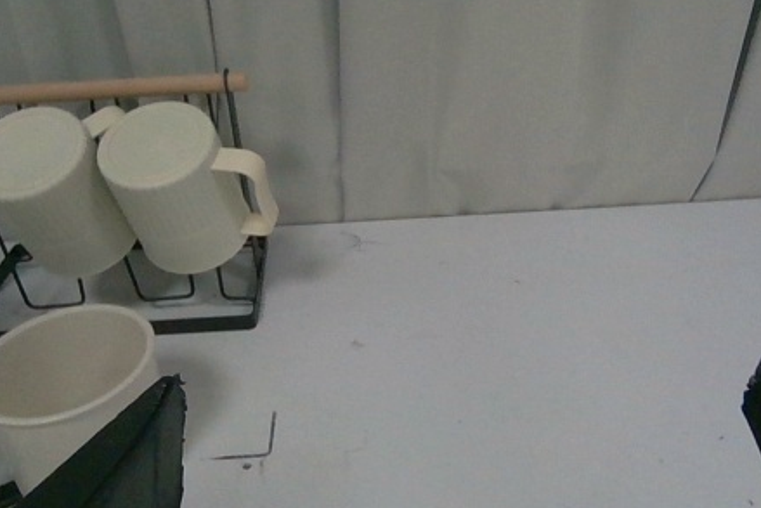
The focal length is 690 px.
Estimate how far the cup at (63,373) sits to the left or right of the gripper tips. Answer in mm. Left 198 mm
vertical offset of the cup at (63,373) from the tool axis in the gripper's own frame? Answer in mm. Down 211 mm
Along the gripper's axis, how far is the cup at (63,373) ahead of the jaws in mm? 232 mm
